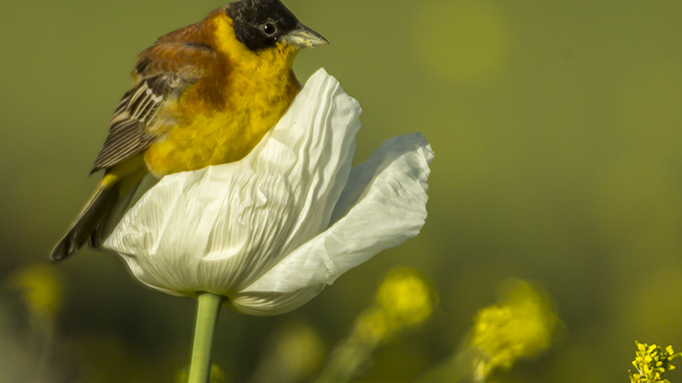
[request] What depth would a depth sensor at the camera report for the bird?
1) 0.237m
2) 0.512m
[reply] 2) 0.512m
